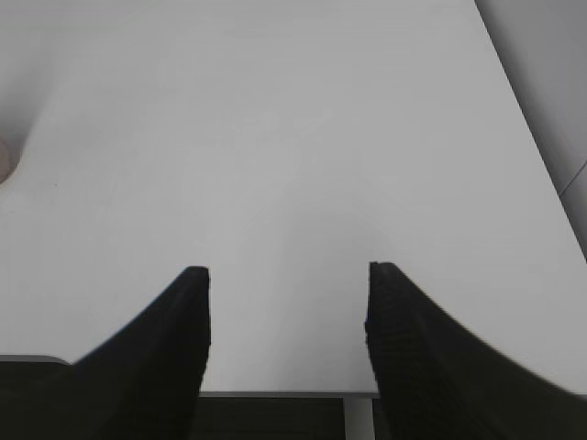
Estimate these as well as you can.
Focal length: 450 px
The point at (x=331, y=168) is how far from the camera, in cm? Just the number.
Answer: 46.1
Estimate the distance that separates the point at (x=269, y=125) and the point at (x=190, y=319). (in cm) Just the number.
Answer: 41.5
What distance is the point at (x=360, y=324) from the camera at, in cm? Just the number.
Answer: 36.3
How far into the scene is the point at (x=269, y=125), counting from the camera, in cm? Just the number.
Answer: 49.7
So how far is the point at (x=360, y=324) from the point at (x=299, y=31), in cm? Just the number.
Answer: 40.9
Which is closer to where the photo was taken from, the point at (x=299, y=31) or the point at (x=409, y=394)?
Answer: point at (x=409, y=394)
